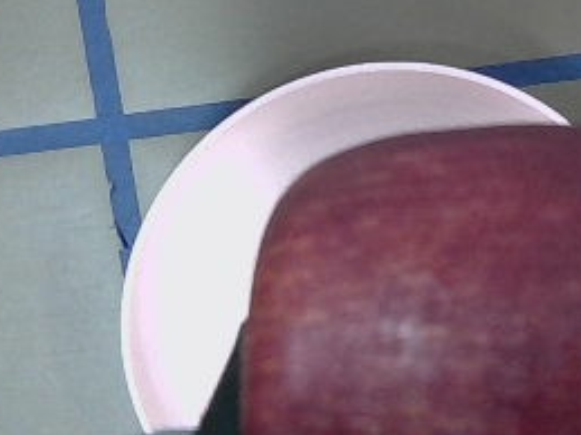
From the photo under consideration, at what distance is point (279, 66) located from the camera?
396 mm

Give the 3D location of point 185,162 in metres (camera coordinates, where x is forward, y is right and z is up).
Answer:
(0.380, -0.037, 0.020)

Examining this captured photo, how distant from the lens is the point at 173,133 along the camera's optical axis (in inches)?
15.94

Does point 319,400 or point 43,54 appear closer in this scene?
point 319,400

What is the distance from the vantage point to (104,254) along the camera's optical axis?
420 millimetres

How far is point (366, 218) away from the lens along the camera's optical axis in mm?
124

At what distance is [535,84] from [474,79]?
0.039m

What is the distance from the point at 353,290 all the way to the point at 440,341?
0.042 feet

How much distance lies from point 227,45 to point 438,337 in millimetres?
297

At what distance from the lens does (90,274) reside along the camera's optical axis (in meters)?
0.422

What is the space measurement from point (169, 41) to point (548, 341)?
30.8cm

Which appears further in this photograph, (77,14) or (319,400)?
(77,14)

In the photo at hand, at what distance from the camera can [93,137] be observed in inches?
16.05

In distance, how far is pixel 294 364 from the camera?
0.391 feet

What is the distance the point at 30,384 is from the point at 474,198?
344 millimetres

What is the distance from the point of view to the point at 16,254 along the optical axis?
16.61 inches

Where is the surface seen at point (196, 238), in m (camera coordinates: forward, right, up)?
(0.401, -0.034, -0.007)

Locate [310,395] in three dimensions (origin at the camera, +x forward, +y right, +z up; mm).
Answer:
(116, 2, -19)

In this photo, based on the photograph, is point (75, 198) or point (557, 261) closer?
point (557, 261)

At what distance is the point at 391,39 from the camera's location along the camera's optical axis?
1.281ft

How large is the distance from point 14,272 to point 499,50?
20.3 centimetres
